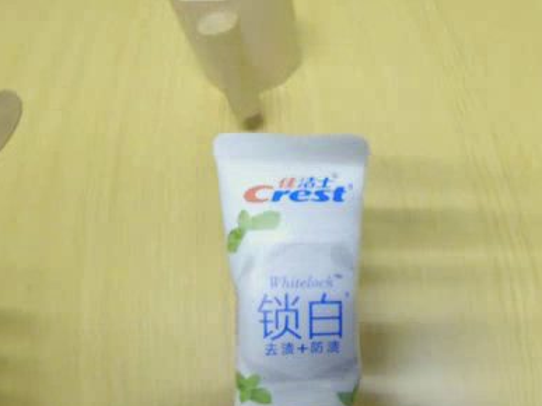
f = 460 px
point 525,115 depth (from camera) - 25 cm
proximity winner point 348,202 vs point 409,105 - point 348,202
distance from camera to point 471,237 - 22 cm
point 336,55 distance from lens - 30 cm
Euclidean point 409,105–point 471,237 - 10 cm
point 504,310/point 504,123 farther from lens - point 504,123
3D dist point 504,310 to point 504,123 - 13 cm
